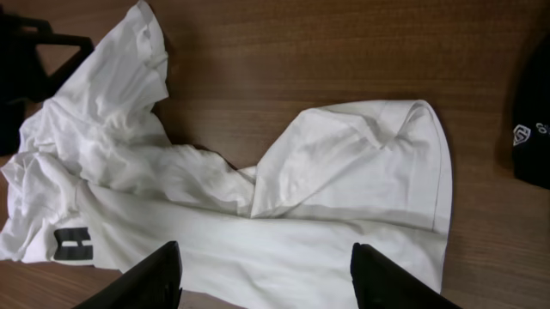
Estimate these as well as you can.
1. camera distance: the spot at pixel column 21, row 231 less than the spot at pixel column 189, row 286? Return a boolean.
false
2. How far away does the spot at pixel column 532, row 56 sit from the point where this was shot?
roughly 24 cm
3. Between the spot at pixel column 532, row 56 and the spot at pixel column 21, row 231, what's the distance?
roughly 73 cm
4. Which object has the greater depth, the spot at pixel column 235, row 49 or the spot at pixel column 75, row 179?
the spot at pixel column 75, row 179
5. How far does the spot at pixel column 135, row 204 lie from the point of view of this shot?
roughly 39 cm
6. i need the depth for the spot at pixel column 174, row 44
roughly 37 cm
